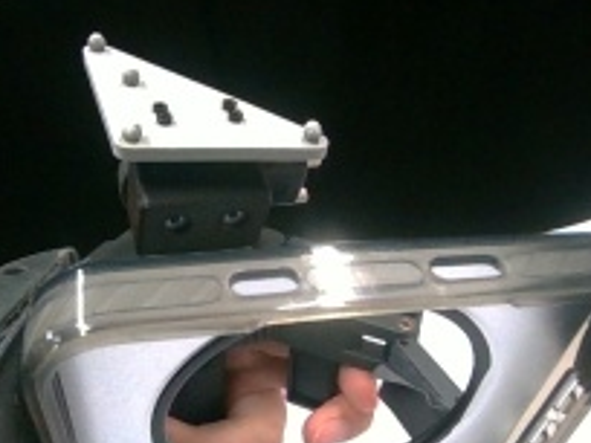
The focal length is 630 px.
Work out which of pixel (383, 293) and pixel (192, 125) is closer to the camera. pixel (383, 293)
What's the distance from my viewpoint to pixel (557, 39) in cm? roughly 118.7 cm
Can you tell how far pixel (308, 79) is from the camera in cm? roughly 105.9 cm
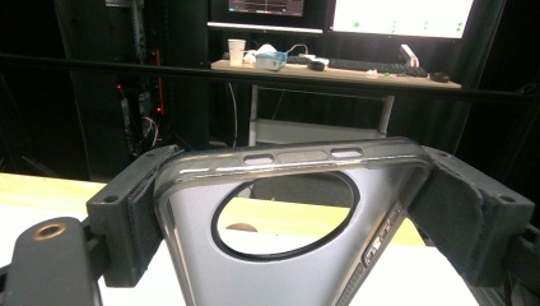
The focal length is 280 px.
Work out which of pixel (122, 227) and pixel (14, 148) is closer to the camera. pixel (122, 227)
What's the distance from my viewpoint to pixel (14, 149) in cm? roughly 125.4 cm
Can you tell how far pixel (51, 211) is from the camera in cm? roughly 38.3 cm
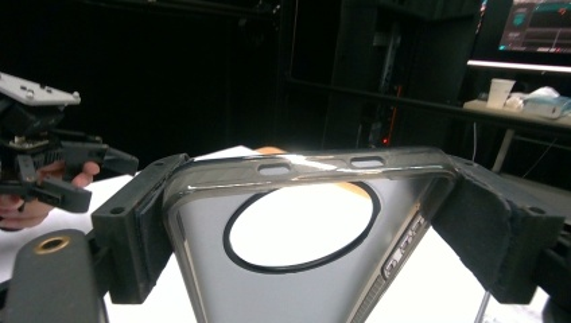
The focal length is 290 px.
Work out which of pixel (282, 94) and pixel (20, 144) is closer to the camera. pixel (20, 144)
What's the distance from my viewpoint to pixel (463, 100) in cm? roughly 147.2 cm
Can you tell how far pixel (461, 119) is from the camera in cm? roughly 102.6 cm
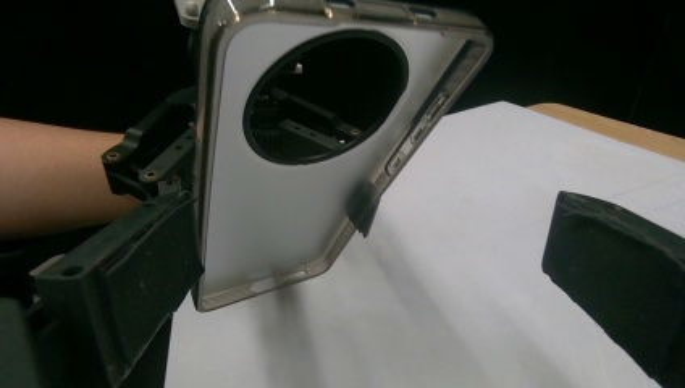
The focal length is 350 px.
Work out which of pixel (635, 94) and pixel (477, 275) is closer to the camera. pixel (477, 275)
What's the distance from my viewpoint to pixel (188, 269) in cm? roughly 8.3 cm
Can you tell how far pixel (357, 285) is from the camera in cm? roughly 26.5 cm
